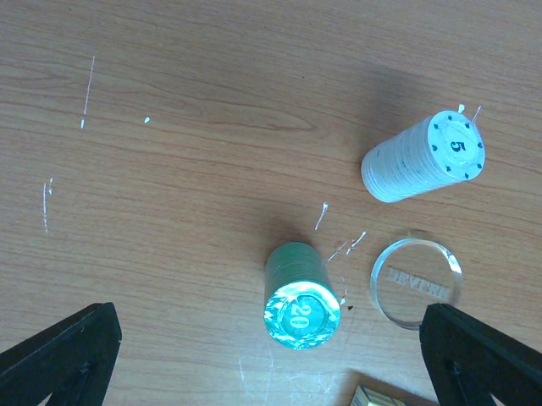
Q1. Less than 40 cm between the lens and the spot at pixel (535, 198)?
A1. Yes

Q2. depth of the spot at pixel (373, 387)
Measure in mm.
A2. About 225 mm

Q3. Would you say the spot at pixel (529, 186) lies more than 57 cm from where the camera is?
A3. No

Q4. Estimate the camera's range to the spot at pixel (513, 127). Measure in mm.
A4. About 230 mm

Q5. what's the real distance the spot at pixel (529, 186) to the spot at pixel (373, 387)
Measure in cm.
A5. About 17.9 cm

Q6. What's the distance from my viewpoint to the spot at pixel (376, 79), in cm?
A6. About 22.1 cm

